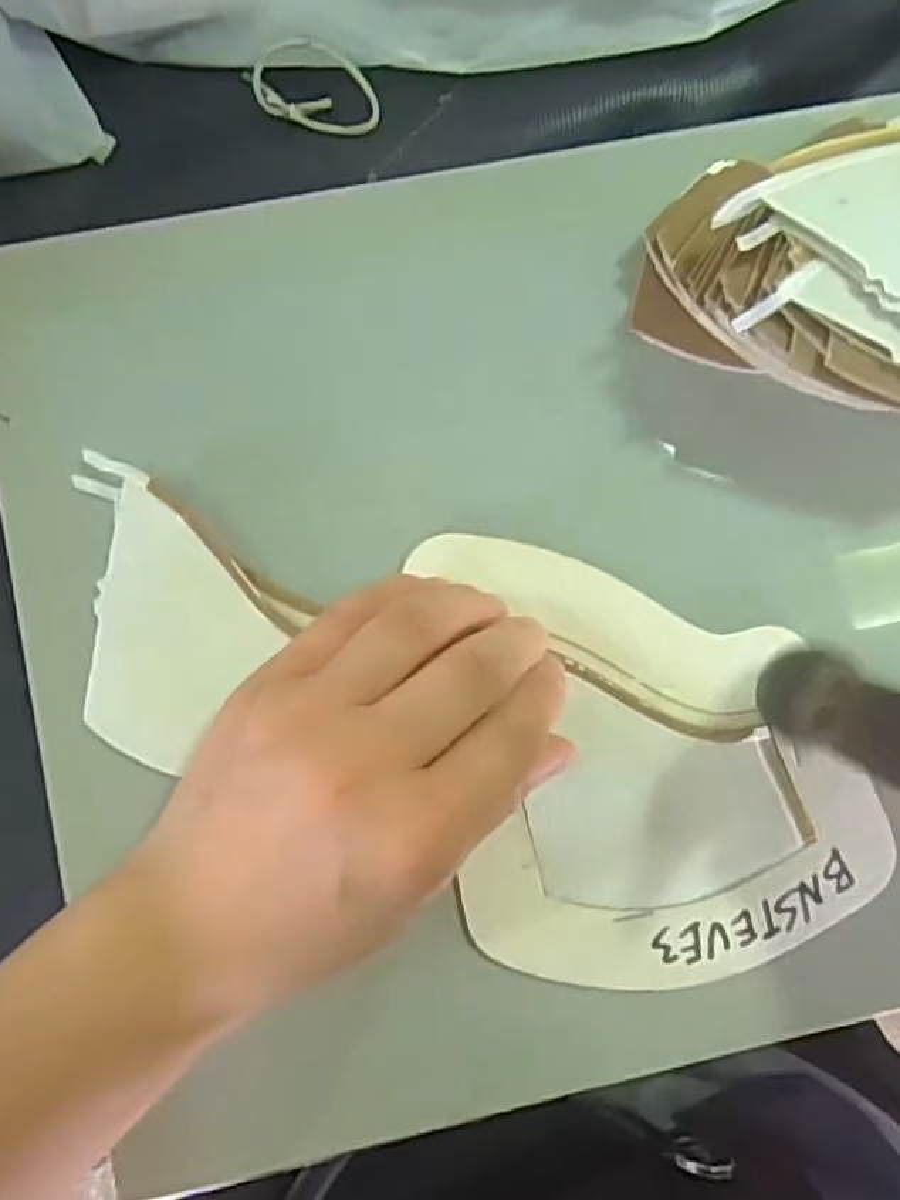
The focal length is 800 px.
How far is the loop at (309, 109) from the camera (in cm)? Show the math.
Edge pixels: (244, 72), (379, 124)
Actual size ≈ 5.0 cm
Size in pixels = sqrt((379 - 244)^2 + (124 - 72)^2) = 145 px
Depth = focal length * actual size / size in pixels = 800 * 5.0 / 145 = 27.6 cm
